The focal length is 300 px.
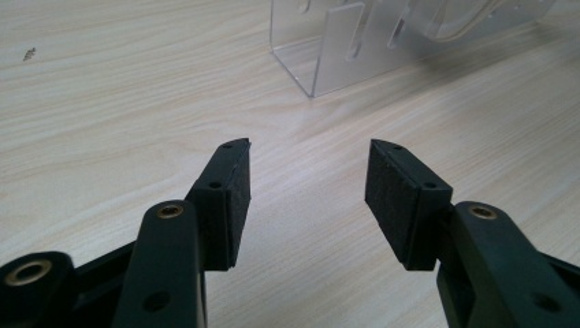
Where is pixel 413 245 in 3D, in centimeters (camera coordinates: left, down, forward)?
(-3.5, 2.3, 8.4)

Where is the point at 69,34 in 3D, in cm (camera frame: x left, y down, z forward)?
(17.9, -10.5, 23.9)

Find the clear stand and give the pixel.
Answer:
(356, 41)

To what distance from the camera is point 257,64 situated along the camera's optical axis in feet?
0.78

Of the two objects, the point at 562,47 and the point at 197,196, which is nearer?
the point at 197,196

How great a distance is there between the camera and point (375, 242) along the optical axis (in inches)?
6.39

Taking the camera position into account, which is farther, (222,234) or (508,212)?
(508,212)

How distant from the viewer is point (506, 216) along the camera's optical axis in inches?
2.80

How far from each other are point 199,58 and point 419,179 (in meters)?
0.21

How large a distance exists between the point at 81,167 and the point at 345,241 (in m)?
0.16

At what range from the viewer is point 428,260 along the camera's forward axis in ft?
0.28

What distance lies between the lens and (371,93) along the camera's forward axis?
0.760 ft

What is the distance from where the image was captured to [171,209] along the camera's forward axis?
7.6cm

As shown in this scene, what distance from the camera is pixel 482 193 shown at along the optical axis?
188 millimetres

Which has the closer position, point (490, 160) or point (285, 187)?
point (285, 187)

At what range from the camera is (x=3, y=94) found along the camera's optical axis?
0.645 ft

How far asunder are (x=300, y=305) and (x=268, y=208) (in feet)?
0.17

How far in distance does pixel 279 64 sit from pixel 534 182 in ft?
0.66
